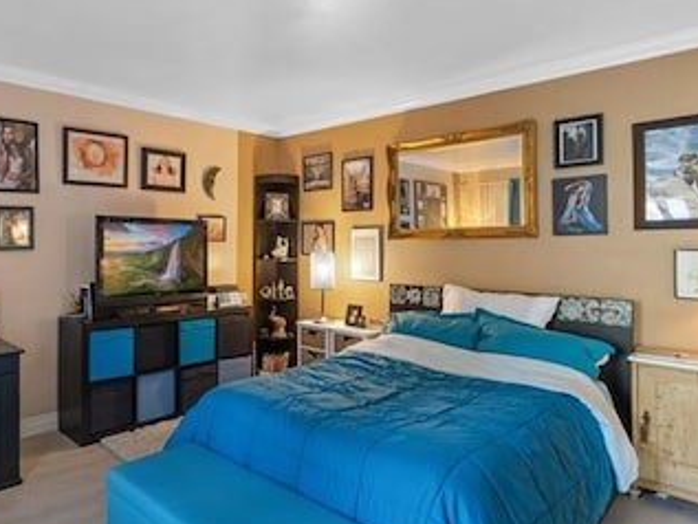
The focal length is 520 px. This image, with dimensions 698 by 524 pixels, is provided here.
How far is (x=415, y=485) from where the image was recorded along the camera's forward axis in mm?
1845

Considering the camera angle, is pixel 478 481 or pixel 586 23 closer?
pixel 478 481

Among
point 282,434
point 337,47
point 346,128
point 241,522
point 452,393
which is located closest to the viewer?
point 241,522

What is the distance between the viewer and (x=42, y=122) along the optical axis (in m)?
3.43

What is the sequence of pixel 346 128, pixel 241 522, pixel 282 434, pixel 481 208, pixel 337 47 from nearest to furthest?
1. pixel 241 522
2. pixel 282 434
3. pixel 337 47
4. pixel 481 208
5. pixel 346 128

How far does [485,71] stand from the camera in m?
3.91

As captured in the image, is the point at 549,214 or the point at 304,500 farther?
the point at 549,214

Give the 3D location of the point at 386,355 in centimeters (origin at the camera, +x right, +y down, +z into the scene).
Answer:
(18, 58, 336)

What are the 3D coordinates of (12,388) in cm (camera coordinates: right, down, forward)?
(-195, 73, 268)

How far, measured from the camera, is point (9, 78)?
3.20m

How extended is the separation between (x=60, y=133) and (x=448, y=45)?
110 inches

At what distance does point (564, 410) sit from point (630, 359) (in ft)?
2.68

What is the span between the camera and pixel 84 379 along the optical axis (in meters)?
3.35

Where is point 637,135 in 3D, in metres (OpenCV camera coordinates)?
(1.68, -0.78, 3.56)

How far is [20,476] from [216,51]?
287cm

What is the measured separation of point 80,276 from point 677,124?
408 cm

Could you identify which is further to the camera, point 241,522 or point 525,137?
point 525,137

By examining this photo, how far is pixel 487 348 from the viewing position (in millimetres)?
3465

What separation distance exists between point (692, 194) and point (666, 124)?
17.4 inches

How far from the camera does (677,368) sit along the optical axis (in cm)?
316

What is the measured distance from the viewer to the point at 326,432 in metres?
2.13

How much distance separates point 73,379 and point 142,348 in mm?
523

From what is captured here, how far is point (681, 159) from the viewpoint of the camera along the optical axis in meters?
3.45
